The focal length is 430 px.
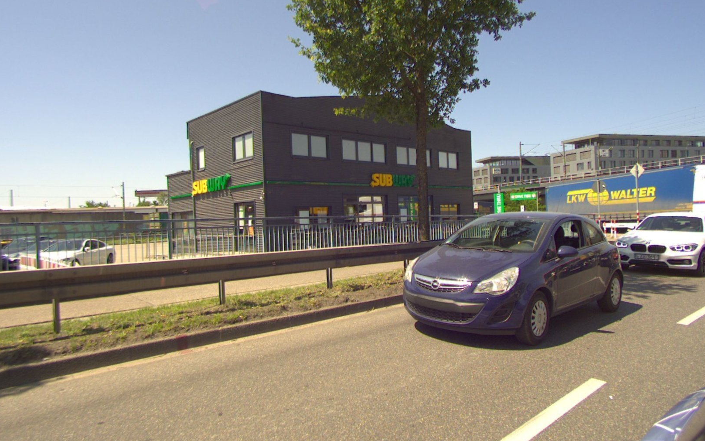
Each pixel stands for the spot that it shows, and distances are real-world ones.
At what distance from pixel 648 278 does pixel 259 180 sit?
14213 mm

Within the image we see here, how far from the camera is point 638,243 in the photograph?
11069 mm

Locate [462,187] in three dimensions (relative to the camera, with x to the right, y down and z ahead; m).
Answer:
(7.55, -2.19, 30.44)

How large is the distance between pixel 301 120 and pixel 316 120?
2.95 feet

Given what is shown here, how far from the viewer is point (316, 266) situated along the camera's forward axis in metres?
6.67

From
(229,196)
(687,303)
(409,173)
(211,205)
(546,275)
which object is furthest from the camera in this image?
(409,173)

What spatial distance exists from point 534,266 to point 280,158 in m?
15.6

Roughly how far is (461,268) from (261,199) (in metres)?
15.0

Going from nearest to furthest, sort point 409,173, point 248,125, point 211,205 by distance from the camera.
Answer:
point 248,125, point 211,205, point 409,173

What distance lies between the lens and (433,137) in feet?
92.0

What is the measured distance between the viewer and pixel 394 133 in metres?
25.3

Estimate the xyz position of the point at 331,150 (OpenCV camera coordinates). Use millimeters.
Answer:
(-1112, -3391, 21657)

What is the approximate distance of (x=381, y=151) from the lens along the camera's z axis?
24.6 m

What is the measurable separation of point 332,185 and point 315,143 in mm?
2204

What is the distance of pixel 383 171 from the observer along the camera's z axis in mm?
24546

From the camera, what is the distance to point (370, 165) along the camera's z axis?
23.8 metres

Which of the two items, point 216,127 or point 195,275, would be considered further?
point 216,127

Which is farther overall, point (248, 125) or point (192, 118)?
point (192, 118)

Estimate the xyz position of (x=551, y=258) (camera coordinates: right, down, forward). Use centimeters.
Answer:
(238, 44, 541)

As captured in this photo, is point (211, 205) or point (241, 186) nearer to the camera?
point (241, 186)

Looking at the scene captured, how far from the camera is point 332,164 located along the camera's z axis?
21807mm

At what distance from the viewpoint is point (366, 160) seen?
2363 centimetres

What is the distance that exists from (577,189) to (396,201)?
19.3 m
